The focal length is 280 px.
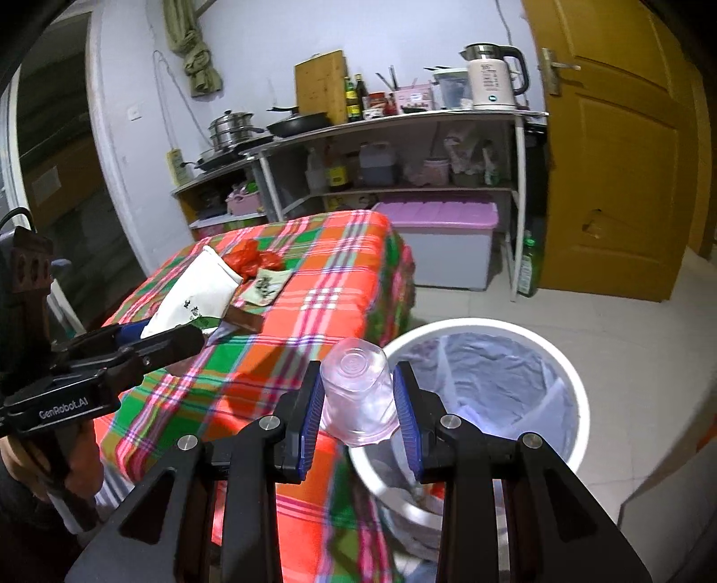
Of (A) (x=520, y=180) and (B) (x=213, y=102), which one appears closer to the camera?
(A) (x=520, y=180)

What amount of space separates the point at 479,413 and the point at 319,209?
4.475 feet

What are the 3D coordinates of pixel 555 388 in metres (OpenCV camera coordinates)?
(0.217, 0.095, 0.232)

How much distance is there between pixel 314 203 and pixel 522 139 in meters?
1.097

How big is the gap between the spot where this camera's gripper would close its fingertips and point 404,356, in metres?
0.200

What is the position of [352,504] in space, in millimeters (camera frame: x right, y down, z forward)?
(-4, 174, 190)

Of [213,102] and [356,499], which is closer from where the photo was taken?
[356,499]

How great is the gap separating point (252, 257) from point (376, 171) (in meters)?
0.972

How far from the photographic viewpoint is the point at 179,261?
2.023 feet

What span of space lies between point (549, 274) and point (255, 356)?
1138 mm

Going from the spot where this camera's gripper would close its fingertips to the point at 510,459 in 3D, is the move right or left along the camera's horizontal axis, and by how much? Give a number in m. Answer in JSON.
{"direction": "right", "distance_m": 0.044}

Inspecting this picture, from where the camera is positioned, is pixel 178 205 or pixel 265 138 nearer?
pixel 265 138

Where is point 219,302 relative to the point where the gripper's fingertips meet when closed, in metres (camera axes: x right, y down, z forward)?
(-0.080, -0.036, 0.016)

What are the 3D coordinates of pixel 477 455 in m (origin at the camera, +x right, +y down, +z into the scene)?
(0.032, 0.041, 0.060)

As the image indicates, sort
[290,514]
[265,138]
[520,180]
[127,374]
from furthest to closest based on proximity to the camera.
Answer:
[265,138] > [520,180] > [290,514] > [127,374]

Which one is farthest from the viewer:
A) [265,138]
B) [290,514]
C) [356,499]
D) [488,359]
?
[265,138]

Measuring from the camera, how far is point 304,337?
0.287m

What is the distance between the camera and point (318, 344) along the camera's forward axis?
272 mm

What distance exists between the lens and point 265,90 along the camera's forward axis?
121.3cm

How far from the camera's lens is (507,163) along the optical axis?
3.229 feet

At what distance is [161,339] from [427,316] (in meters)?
0.994

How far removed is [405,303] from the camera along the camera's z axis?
0.492 m

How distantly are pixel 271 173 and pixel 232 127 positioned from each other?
0.424 metres

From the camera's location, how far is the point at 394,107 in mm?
996

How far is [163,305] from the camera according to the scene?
15.0cm

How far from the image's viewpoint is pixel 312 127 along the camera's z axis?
104.6cm

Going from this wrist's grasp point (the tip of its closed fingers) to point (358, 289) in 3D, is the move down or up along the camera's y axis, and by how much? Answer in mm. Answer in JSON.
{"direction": "up", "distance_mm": 52}
